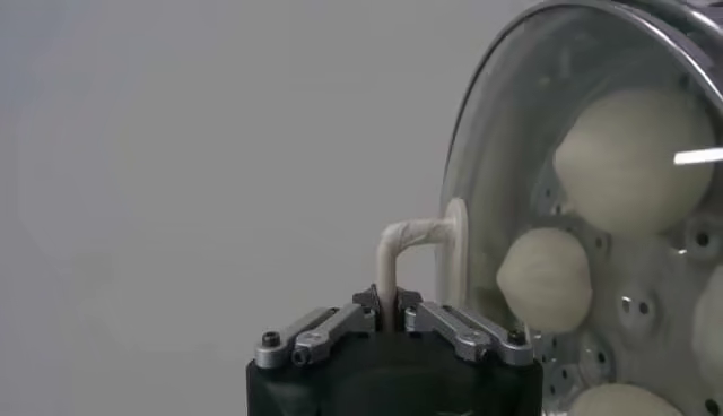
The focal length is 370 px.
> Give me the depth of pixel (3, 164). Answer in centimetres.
~47.2 cm
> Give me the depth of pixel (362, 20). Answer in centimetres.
~49.4 cm
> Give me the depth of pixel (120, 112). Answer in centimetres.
~47.9 cm
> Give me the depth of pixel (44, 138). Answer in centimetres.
~47.5 cm
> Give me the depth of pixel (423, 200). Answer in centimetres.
~50.5 cm
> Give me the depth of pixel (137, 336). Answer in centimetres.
~49.0 cm
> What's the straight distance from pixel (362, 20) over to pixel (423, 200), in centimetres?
~25.3 cm
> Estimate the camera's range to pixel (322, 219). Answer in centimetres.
~50.1 cm
